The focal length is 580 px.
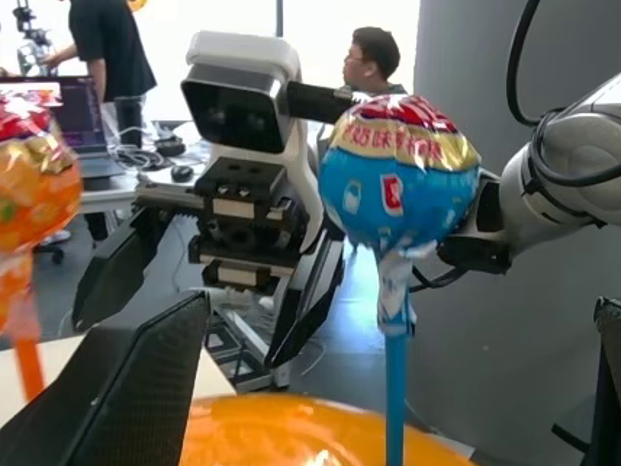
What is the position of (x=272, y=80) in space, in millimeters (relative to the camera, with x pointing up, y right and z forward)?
(64, -16, 249)

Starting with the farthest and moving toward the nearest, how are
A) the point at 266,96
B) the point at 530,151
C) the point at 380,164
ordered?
the point at 530,151 > the point at 266,96 > the point at 380,164

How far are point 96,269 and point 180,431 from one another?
182 mm

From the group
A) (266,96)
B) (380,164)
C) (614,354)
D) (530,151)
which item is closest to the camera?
(614,354)

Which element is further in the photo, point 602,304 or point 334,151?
point 334,151

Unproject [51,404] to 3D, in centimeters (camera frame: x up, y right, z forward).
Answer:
(-2.0, -2.9, 6.6)

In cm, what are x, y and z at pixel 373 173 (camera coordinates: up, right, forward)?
(1.8, 2.0, 18.1)

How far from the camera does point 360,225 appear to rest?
0.184 metres

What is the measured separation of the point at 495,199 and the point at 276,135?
185 mm

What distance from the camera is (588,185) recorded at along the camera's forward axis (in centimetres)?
29.0

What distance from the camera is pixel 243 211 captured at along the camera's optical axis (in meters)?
0.266

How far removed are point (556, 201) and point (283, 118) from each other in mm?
172

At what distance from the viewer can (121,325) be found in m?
0.081

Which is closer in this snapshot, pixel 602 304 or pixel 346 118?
pixel 602 304

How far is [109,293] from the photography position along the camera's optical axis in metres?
0.262

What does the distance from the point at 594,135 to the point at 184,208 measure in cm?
21.1

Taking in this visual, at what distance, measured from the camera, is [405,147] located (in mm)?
182

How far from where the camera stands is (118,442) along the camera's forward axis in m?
0.067

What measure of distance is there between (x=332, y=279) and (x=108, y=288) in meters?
0.100

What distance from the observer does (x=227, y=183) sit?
272mm

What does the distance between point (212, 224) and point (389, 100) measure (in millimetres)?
116

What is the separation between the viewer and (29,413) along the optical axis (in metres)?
0.066

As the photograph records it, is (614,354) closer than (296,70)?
Yes
